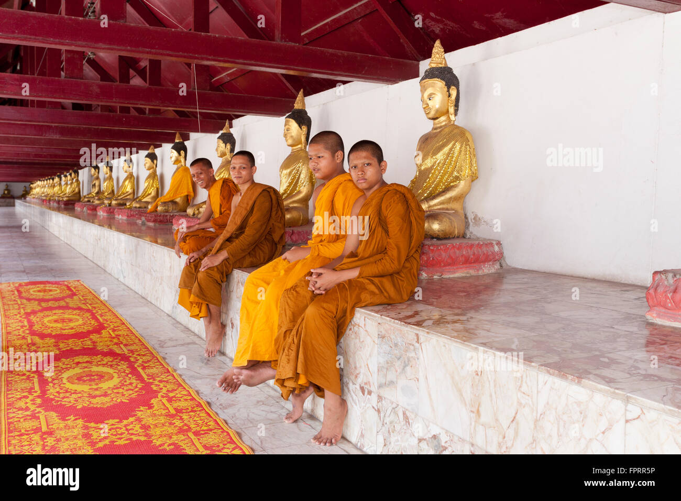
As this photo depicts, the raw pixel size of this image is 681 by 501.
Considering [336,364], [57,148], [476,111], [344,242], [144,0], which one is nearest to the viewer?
[336,364]

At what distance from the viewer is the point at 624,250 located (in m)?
3.22

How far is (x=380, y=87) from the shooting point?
512 centimetres

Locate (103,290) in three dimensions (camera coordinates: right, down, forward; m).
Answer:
(-2.52, 0.42, 6.16)

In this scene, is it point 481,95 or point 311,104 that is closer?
point 481,95

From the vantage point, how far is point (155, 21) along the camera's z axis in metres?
8.13

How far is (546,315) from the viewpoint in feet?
7.78

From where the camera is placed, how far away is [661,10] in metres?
2.90

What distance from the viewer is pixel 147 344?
3883mm

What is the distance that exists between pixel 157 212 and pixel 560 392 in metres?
7.43

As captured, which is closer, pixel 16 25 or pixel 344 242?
pixel 344 242

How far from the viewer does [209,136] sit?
925 centimetres

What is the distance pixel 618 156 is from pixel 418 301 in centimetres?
151

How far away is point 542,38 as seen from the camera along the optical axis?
3.79 meters

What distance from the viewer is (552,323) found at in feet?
7.28

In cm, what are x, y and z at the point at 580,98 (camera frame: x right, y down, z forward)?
(142, -90, 343)

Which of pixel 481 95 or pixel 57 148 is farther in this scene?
pixel 57 148

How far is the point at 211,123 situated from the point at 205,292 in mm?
5384

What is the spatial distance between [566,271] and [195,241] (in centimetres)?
245

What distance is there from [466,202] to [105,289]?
402 cm

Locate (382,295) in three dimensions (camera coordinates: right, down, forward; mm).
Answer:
(178, 192, 2484)

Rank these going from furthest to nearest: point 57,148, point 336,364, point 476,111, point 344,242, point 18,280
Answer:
point 57,148, point 18,280, point 476,111, point 344,242, point 336,364

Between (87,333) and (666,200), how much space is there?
3.75m
